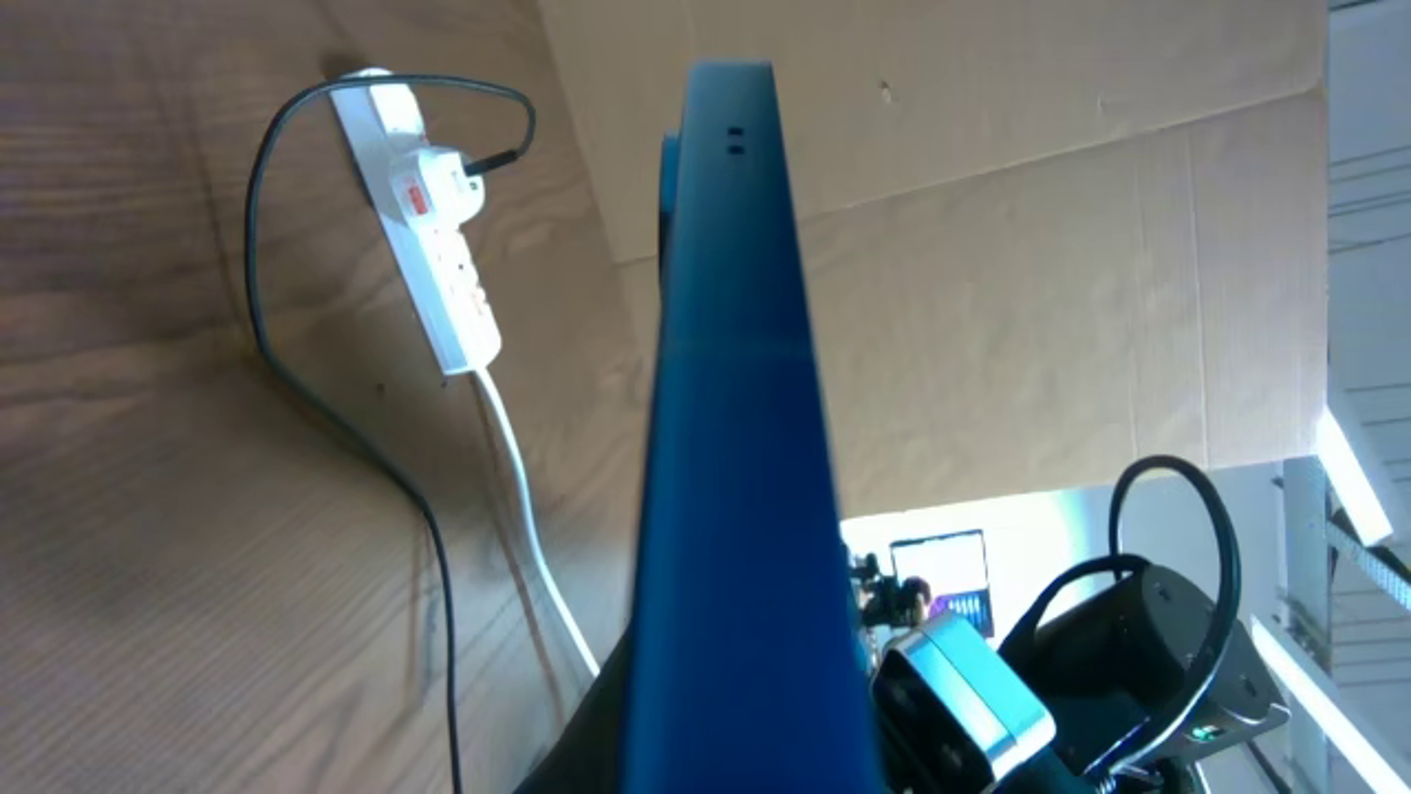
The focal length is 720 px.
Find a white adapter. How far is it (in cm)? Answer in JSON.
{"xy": [424, 190], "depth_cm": 44.7}
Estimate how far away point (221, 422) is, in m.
0.34
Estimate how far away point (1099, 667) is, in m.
0.25
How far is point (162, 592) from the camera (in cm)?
29.4
